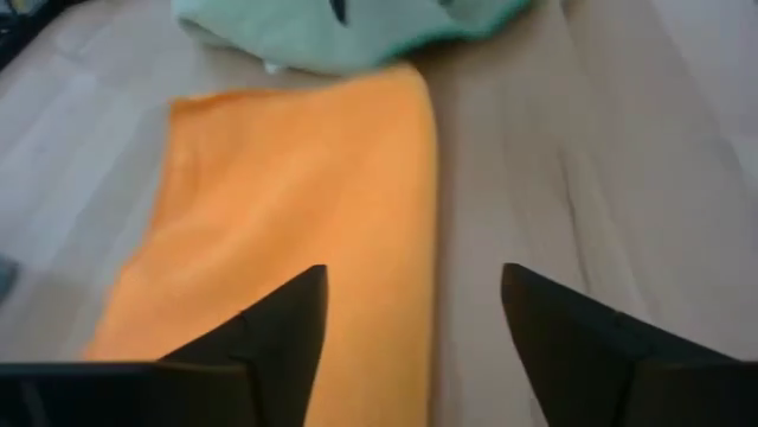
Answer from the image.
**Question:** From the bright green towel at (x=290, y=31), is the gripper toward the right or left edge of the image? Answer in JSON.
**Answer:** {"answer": "right"}

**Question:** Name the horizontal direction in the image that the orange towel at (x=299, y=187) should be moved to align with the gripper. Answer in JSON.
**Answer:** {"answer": "right"}

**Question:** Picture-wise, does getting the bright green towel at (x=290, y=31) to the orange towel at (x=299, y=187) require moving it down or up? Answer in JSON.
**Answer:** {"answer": "down"}

